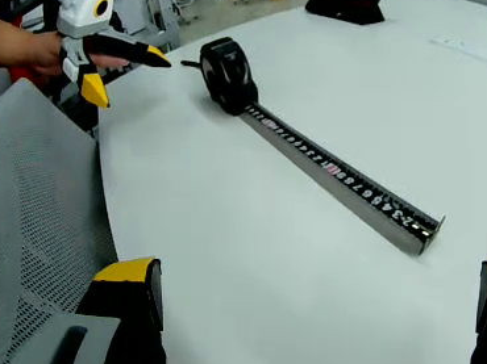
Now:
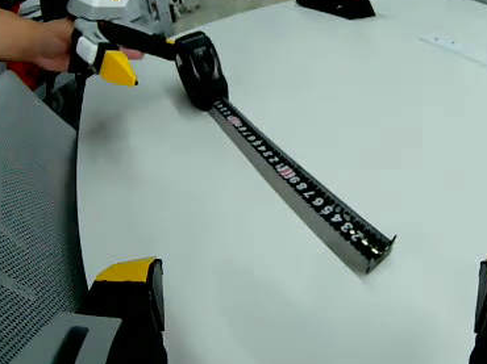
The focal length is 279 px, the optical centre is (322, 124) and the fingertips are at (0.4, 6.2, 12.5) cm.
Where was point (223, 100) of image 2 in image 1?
[253, 104]
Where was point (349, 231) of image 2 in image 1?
[400, 218]
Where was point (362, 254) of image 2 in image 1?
[416, 236]
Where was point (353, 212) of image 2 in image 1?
[401, 200]
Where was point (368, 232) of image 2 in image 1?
[417, 217]
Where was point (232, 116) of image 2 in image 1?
[266, 119]
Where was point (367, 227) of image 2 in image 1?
[417, 213]
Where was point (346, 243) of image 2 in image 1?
[399, 229]
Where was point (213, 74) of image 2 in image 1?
[244, 79]
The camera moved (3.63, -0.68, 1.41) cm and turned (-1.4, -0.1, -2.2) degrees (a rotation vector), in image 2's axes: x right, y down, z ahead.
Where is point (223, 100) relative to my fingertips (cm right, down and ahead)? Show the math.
In image 1: (253, 104)
Lens distortion: too large to triangulate
Estimated depth ~ 31.5 cm
Right of the camera ~ -11.7 cm
Down from the camera ~ -2.9 cm
From the fingertips = (right, down, depth) - fingertips = (-11.7, -2.9, 31.5) - (0.4, 6.2, 12.5) = (-12.1, -9.1, 19.0) cm
Between the fingers? no
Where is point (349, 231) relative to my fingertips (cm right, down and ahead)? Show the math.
In image 1: (400, 218)
Lens distortion: too large to triangulate
Estimated depth ~ 17.6 cm
Right of the camera ~ 1.8 cm
Down from the camera ~ 7.2 cm
From the fingertips = (right, down, depth) - fingertips = (1.8, 7.2, 17.6) - (0.4, 6.2, 12.5) = (1.4, 1.0, 5.1) cm
Between the fingers? no
